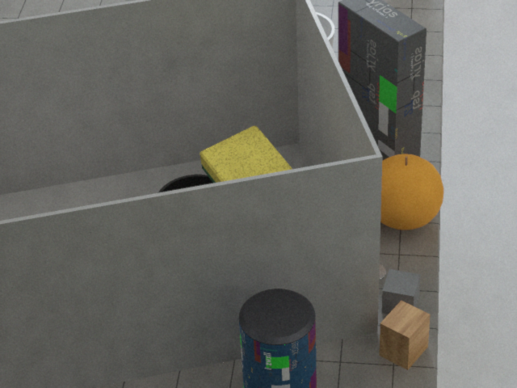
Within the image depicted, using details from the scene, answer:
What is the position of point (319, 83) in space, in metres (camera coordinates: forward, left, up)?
(1.362, -0.061, 0.110)

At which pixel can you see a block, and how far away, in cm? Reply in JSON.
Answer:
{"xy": [404, 335], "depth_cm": 125.2}

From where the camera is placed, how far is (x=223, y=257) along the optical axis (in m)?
1.206

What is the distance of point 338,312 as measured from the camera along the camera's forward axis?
1.286m

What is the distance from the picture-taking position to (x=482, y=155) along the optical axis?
2.817 meters

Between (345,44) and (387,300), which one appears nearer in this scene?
(387,300)

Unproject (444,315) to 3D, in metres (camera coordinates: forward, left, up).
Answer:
(2.483, -0.339, -0.221)

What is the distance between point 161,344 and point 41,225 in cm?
19.0

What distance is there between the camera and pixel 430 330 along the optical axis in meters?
1.315

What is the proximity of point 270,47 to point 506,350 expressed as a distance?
3.769 ft

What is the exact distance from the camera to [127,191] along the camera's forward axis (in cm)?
148.1

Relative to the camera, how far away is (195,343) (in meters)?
1.270

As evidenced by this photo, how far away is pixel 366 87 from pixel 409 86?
0.055m

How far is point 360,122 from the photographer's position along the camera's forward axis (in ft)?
3.974

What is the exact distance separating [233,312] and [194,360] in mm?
68

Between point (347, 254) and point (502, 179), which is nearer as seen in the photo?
point (347, 254)

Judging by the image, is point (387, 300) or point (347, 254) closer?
point (347, 254)

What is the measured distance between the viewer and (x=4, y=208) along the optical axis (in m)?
1.468
